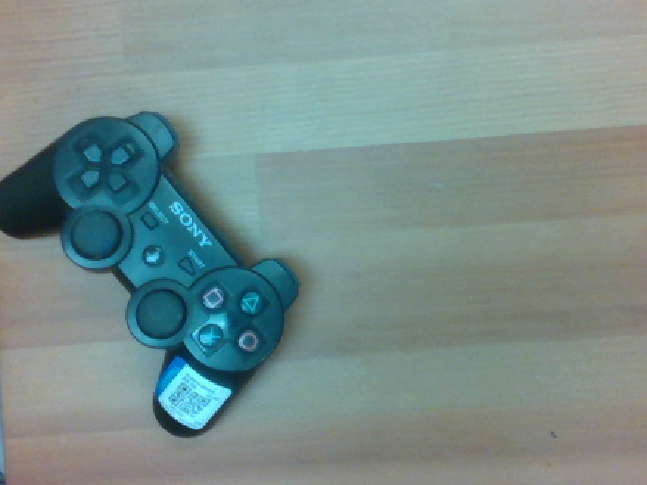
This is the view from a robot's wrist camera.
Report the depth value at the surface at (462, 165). 17.3 inches
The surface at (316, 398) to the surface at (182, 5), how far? 8.2 inches
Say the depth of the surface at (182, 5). 17.4 inches
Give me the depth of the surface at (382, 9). 17.3 inches
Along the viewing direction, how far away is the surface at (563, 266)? 17.3 inches
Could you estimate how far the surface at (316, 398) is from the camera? 17.6 inches
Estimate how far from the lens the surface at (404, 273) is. 17.5 inches
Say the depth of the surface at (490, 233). 17.4 inches
